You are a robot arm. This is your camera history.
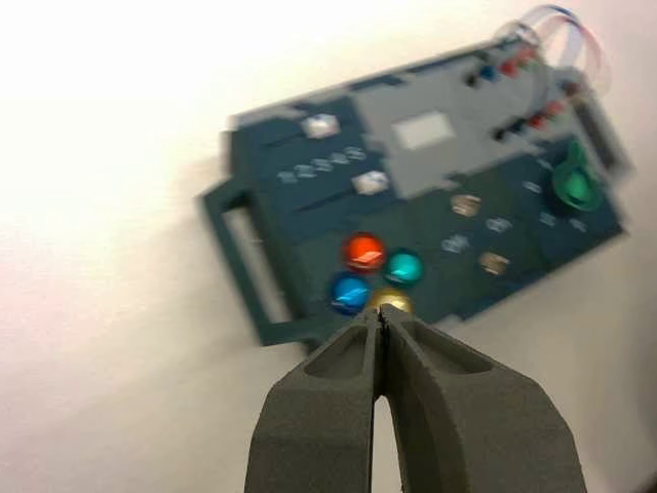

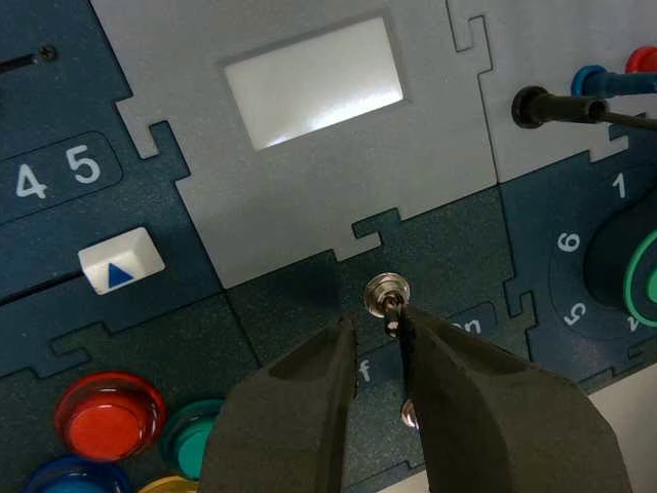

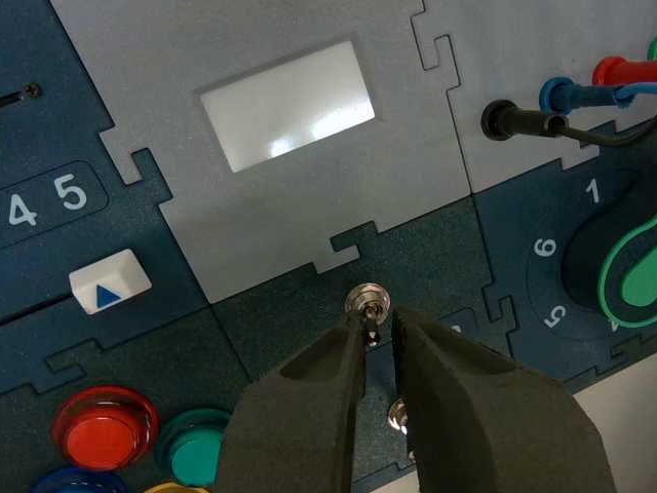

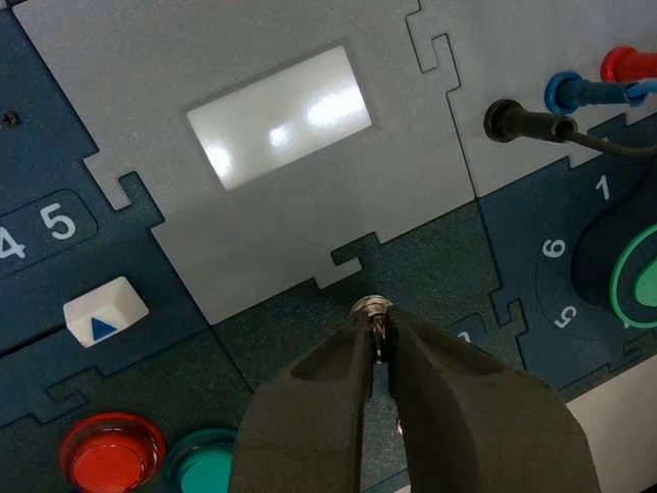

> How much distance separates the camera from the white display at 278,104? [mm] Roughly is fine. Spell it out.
one hundred twenty-nine millimetres
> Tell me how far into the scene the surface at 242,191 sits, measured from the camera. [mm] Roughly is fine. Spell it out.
one hundred thirty-five millimetres
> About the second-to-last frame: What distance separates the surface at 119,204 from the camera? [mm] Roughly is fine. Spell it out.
one hundred thirty-seven millimetres
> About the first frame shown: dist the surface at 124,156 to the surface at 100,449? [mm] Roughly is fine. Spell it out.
two hundred forty-five millimetres
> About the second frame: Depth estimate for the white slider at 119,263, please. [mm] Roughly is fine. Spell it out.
one hundred twenty-one millimetres
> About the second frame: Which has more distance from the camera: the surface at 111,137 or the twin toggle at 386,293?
the twin toggle at 386,293
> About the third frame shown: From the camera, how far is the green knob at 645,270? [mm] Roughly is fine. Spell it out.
one hundred fifty-six millimetres
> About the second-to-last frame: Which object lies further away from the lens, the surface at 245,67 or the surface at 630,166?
the surface at 630,166
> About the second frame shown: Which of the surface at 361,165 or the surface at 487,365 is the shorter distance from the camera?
the surface at 487,365
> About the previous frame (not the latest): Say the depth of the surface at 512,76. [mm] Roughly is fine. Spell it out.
one hundred forty-seven millimetres
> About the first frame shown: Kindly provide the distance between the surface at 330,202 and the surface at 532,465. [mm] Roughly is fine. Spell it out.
two hundred eighty-eight millimetres
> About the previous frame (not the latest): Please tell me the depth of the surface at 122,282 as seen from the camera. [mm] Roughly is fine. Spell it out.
one hundred thirty millimetres
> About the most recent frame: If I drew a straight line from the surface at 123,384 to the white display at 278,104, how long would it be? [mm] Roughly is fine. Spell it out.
one hundred three millimetres
